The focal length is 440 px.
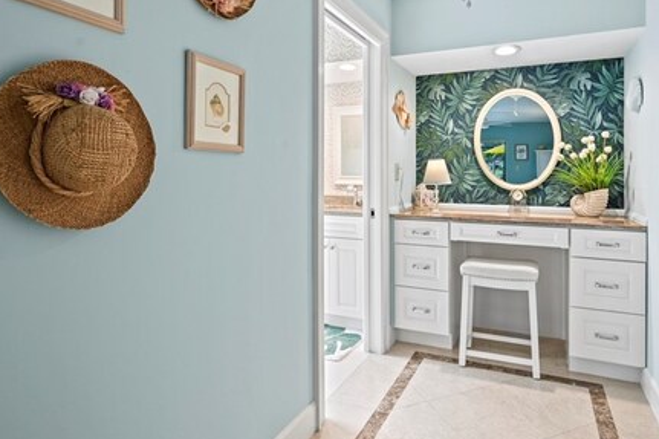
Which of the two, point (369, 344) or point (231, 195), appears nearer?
point (231, 195)

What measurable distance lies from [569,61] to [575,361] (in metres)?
2.08

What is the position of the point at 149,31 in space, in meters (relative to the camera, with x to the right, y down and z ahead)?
(-0.50, -0.53, 1.27)

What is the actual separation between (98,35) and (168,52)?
23 centimetres

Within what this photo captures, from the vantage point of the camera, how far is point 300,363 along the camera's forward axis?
6.83 feet

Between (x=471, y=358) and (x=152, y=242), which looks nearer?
(x=152, y=242)

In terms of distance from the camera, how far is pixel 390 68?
3.08 metres

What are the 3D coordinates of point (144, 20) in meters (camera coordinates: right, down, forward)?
(-0.51, -0.56, 1.25)

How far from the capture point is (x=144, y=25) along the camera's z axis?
1.25 metres

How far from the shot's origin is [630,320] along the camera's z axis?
7.92 feet

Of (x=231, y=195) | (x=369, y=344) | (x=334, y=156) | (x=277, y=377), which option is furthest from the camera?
(x=334, y=156)

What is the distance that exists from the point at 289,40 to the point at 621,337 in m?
2.43

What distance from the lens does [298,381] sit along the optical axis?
6.81 feet

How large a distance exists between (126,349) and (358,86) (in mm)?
3199

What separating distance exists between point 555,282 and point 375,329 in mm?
1392

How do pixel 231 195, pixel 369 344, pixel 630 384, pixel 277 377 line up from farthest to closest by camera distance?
pixel 369 344 → pixel 630 384 → pixel 277 377 → pixel 231 195

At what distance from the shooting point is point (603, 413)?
2.21m

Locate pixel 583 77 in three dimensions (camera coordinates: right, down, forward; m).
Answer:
(1.85, -1.04, 3.00)

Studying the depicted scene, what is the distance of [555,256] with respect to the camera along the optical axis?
3.13 meters

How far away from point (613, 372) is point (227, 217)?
2.47 m

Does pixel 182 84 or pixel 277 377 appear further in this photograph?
pixel 277 377

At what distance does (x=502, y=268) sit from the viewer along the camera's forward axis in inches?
105

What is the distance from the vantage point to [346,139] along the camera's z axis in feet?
13.2
